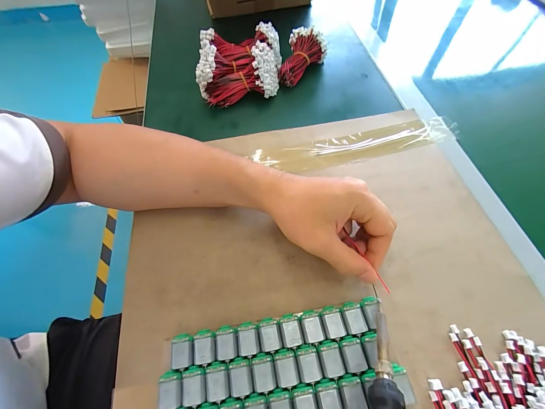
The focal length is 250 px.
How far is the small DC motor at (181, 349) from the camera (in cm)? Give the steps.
Endpoints: (181, 334), (181, 369)
True size ≈ 3.1 cm
Apparent size = 369 − 334 = 35 px
Depth = focal length × true size ÷ apparent size = 250 × 3.1 ÷ 35 = 22.1 cm
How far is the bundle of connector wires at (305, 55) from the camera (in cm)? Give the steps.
Endpoints: (311, 26), (293, 87)
True size ≈ 10.4 cm
Apparent size = √((311 − 293)² + (87 − 26)²) = 64 px
Depth = focal length × true size ÷ apparent size = 250 × 10.4 ÷ 64 = 40.6 cm
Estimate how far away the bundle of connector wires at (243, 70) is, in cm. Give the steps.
Endpoints: (196, 64), (280, 64)
True size ≈ 13.3 cm
Apparent size = 280 − 196 = 84 px
Depth = focal length × true size ÷ apparent size = 250 × 13.3 ÷ 84 = 39.6 cm
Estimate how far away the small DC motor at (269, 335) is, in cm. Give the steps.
Endpoints: (265, 318), (272, 352)
True size ≈ 3.1 cm
Apparent size = √((272 − 265)² + (352 − 318)²) = 35 px
Depth = focal length × true size ÷ apparent size = 250 × 3.1 ÷ 35 = 22.1 cm
